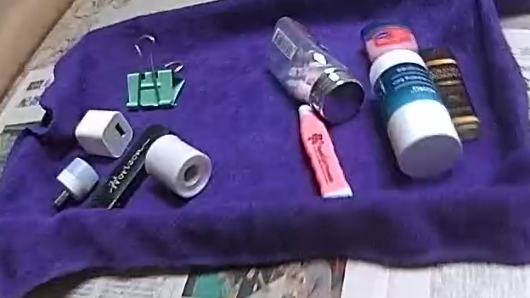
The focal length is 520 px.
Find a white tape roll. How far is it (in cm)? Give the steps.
Position in the image: (179, 167)
Edge pixels: (150, 148), (205, 185)
Span in the image = √((205 - 150)² + (185 - 148)²) = 66 px
Real span ≈ 4.0 cm
Distance = focal length × real span / span in the image = 520 × 4.0 / 66 = 31.5 cm
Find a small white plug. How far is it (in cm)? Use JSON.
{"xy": [76, 182], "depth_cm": 31.4}
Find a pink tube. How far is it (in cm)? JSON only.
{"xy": [326, 154], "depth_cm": 28.9}
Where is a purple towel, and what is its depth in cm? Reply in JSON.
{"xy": [220, 222], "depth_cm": 25.5}
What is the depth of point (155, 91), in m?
0.36
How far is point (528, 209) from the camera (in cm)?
22.9
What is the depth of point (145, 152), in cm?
32.3
